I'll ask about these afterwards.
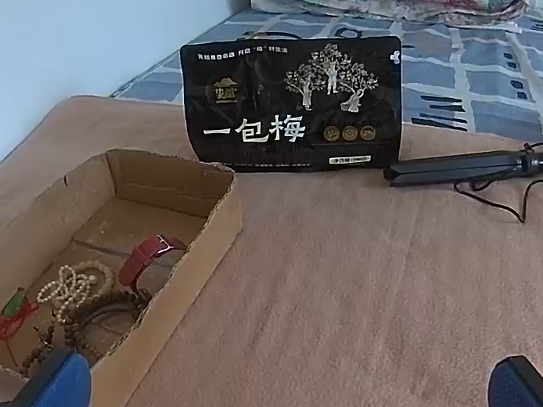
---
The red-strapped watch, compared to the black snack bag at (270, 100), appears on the left side in the image.
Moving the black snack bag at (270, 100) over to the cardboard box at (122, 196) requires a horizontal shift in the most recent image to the left.
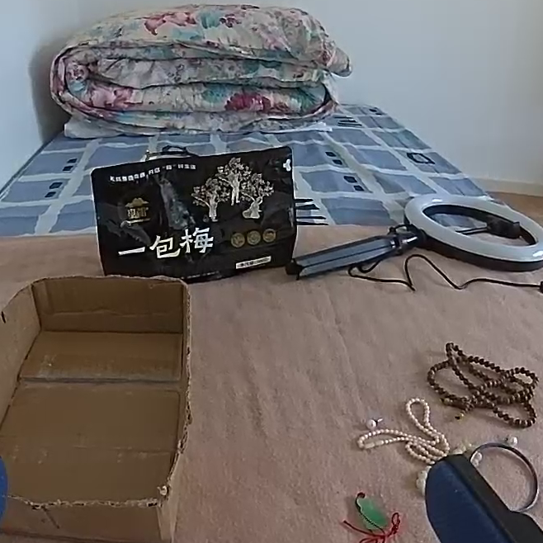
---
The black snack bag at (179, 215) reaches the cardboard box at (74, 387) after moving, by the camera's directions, 3.4 inches left, 7.0 inches down and 4.9 inches back.
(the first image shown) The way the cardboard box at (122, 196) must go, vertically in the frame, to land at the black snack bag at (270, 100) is up.
